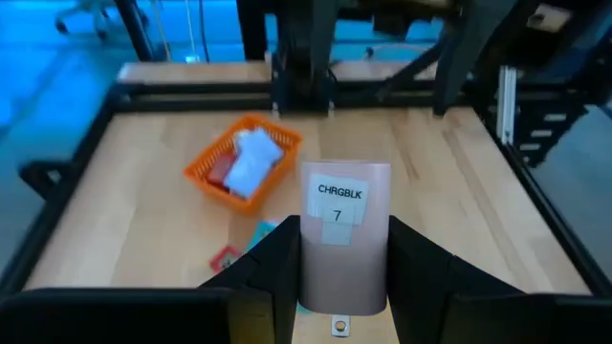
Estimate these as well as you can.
Estimate how far from the lens the surface at column 23, row 150 is. Report lengths in cm.
Answer: Approximately 170.8 centimeters
which one closer to camera, the surface at column 587, row 167 or the surface at column 20, row 64?
Answer: The surface at column 587, row 167
So how far away from us is the red-orange tray in this picture, in cm?
Answer: Approximately 42.1 centimeters
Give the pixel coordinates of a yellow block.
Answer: No yellow block in view, so I can't say.
Is a lavender charger block in the frame?
Answer: Yes
